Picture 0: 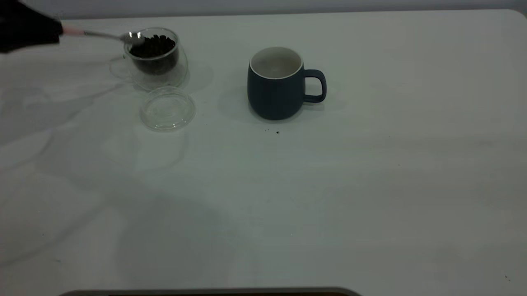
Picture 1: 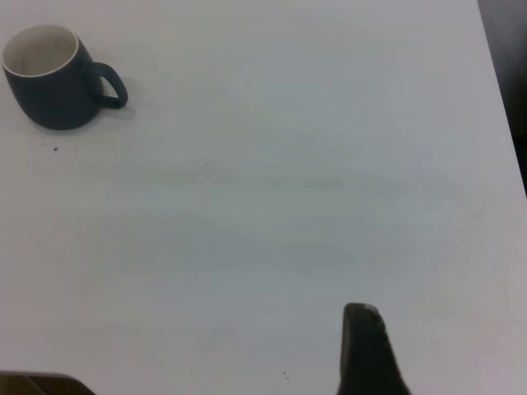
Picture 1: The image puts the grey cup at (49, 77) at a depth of 51.9 cm.
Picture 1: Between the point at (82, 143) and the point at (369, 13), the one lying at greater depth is the point at (369, 13).
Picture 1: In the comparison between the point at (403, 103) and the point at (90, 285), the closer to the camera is the point at (90, 285).
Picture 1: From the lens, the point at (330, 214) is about 52.7 cm away.
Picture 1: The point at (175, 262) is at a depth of 50.2 cm.
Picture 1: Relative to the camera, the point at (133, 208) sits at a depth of 53.4 cm.
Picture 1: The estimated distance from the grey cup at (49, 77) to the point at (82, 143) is 8.6 cm.
